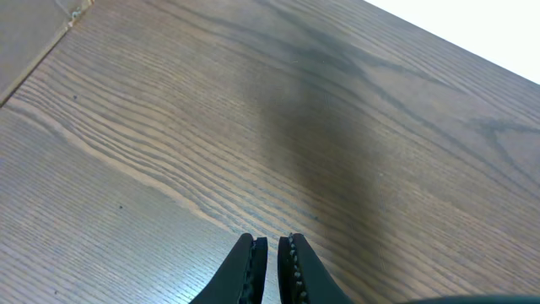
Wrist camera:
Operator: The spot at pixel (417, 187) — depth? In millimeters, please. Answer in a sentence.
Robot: The distance from the camera to the spot at pixel (417, 187) is 319 mm.
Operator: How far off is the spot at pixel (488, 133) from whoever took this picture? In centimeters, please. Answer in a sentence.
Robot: The depth of the spot at pixel (488, 133) is 34.3 cm.
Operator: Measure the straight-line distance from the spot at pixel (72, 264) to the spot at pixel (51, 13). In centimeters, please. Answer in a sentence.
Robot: The segment joining the spot at pixel (72, 264) and the spot at pixel (51, 13) has a length of 28.8 cm.
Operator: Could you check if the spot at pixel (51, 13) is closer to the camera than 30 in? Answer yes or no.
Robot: yes
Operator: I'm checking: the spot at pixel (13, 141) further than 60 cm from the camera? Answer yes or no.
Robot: no
